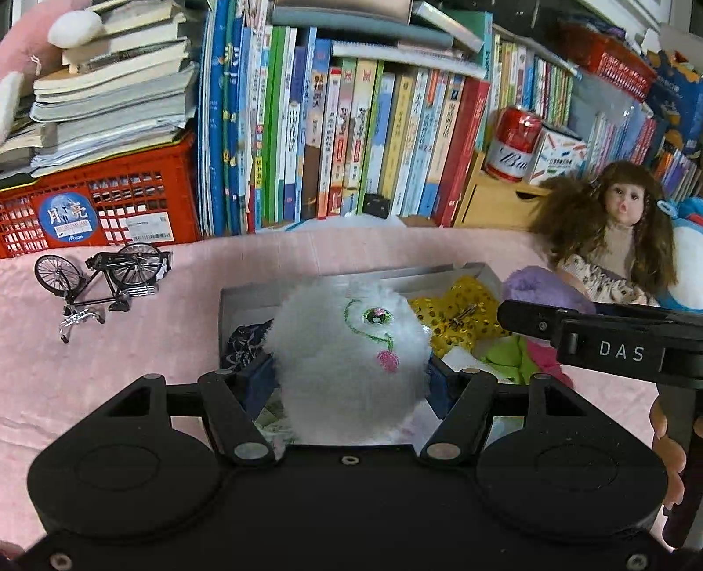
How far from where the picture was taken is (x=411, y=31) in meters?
0.304

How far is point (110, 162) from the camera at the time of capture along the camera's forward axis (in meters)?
0.270

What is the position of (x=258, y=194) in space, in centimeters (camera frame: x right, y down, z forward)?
(-11.7, -10.5, 39.9)

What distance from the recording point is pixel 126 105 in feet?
0.777

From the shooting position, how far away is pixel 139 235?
35.2 centimetres

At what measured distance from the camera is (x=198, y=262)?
1.167 feet

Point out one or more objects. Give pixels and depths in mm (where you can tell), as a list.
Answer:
- yellow sequined star (462, 316): 299 mm
- blue plush (690, 272)
- grey tray (246, 306): 310 mm
- red crate (101, 211): 317 mm
- dark patterned cloth (242, 347): 248 mm
- toy bicycle (101, 277): 305 mm

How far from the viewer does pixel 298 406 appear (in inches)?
4.83

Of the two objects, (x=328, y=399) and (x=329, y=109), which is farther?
(x=329, y=109)

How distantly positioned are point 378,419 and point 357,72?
0.368 meters

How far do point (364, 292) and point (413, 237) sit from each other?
319mm

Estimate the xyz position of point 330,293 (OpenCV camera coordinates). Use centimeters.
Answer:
(-0.9, 0.8, 15.0)

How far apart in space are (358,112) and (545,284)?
11.90 inches

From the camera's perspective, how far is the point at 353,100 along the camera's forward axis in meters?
0.362

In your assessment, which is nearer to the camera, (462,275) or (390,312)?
(390,312)

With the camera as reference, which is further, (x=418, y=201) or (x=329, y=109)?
(x=418, y=201)

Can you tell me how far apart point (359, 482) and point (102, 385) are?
29.4cm

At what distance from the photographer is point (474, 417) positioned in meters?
0.071
